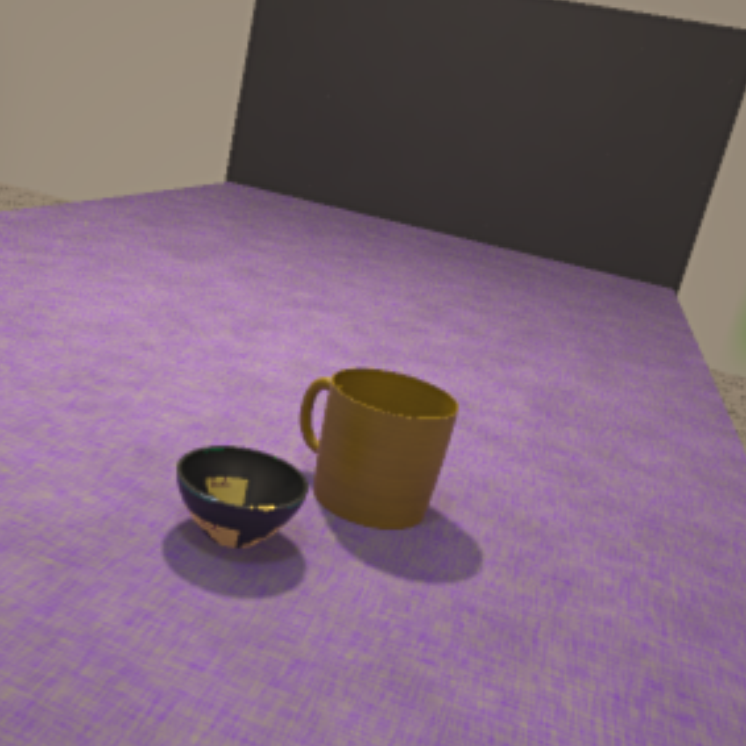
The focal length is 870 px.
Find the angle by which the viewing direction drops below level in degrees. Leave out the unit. 18
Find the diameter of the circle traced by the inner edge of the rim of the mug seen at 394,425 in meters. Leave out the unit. 0.092
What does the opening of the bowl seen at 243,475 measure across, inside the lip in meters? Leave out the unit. 0.081
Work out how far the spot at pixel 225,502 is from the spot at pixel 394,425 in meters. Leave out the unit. 0.133
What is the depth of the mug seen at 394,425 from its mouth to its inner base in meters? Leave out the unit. 0.080
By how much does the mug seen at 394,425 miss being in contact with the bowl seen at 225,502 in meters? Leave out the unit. 0.039
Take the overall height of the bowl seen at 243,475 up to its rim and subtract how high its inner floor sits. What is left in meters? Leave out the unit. 0.040
